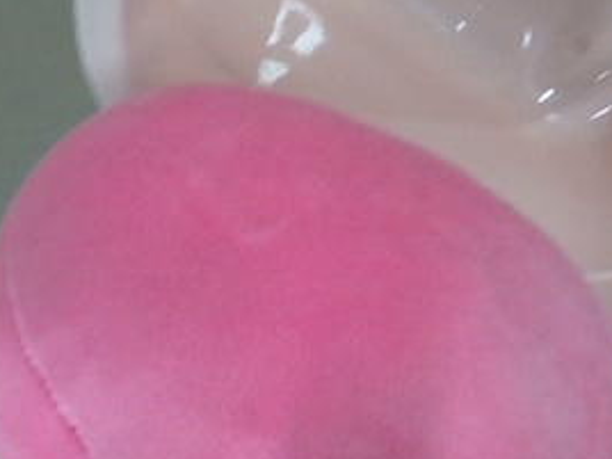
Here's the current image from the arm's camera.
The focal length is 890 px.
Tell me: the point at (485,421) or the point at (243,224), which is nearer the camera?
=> the point at (485,421)
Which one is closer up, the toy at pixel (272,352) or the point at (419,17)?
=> the toy at pixel (272,352)
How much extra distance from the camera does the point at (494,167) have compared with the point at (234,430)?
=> around 0.178 meters
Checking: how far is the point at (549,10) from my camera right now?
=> around 0.346 meters
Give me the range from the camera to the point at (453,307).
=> around 0.196 meters
